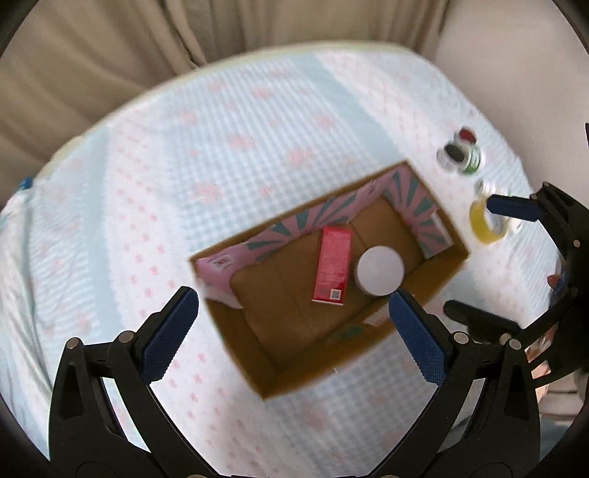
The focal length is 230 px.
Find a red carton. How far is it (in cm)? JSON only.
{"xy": [332, 265], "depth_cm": 28.4}
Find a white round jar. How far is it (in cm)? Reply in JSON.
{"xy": [381, 271], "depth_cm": 28.2}
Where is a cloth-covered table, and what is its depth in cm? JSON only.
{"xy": [220, 146], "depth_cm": 37.8}
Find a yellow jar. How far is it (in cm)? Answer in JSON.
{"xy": [485, 228], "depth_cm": 32.3}
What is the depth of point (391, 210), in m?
0.354
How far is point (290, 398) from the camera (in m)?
0.248
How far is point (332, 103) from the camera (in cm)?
43.1
